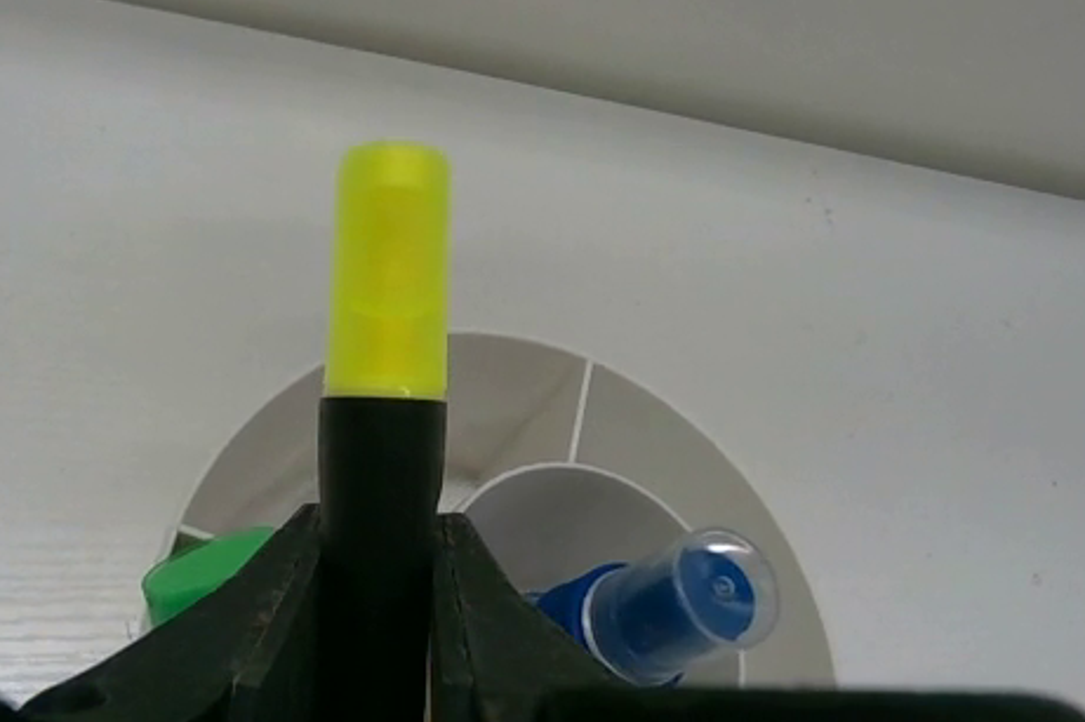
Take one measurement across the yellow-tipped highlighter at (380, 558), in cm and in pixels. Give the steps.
Actual size ≈ 1.4 cm
Endpoints: (320, 556), (431, 561)
Apparent size = √((431 − 320)² + (561 − 556)²) = 111 px
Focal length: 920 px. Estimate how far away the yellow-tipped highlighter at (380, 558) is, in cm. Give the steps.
Distance = focal length × actual size / apparent size = 920 × 1.4 / 111 = 11.6 cm
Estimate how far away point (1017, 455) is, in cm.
39.5
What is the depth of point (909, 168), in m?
0.465
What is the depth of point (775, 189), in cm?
42.3
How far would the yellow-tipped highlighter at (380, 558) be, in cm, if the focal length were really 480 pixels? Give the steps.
Distance = focal length × actual size / apparent size = 480 × 1.4 / 111 = 6.1 cm
